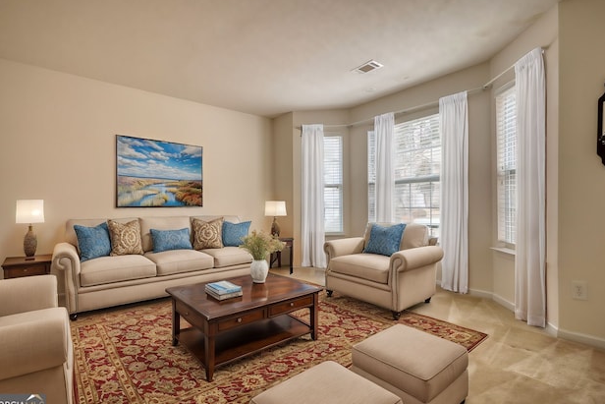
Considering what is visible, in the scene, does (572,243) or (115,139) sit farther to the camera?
(115,139)

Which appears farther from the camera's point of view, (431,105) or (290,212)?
(290,212)

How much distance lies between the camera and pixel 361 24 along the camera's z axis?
2898 millimetres

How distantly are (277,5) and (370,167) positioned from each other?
309 cm

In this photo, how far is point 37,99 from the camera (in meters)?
3.66

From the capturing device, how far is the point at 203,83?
4217mm

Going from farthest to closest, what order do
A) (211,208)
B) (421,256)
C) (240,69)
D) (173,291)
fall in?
(211,208) > (240,69) > (421,256) > (173,291)

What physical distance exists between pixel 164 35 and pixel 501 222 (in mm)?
4162

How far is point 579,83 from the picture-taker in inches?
104

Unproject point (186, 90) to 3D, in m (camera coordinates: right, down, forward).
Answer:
(-1.69, -1.61, 4.49)

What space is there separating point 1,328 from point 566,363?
340 cm

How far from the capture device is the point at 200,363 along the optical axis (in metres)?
2.16

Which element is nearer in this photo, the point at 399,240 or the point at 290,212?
the point at 399,240

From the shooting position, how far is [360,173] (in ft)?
17.5

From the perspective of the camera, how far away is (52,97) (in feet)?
12.3

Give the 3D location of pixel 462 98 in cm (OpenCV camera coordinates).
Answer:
(201, -130, 395)

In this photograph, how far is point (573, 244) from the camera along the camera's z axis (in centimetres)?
266

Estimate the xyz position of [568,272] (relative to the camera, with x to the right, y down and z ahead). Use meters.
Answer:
(2.26, 0.60, 2.68)

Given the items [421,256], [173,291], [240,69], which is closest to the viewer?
[173,291]

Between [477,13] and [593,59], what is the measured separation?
39.0 inches

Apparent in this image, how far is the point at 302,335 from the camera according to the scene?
2589mm

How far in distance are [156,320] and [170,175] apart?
92.2 inches

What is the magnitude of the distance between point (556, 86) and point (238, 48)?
3.02 metres
